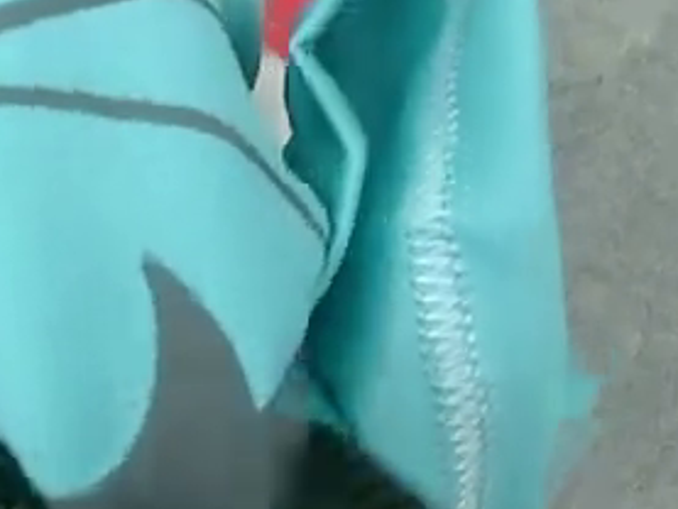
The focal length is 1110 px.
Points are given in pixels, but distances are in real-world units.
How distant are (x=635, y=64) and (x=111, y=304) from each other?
27.5cm

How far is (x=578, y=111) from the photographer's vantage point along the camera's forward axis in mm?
351

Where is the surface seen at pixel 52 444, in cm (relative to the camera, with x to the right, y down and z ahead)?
(-3.0, 2.0, 11.4)

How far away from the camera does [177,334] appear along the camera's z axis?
116mm

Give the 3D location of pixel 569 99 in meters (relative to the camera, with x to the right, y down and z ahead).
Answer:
(0.068, -0.047, 0.351)

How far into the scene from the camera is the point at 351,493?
11.8 centimetres

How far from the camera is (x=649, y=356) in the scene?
34.8 cm

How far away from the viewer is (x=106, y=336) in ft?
0.38

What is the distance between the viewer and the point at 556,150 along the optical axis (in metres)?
0.35

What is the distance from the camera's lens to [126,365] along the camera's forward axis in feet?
0.38

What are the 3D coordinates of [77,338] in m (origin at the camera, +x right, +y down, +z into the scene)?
(-0.027, 0.009, 0.114)

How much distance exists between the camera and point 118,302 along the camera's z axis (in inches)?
4.54

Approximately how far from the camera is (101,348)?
11.5 centimetres
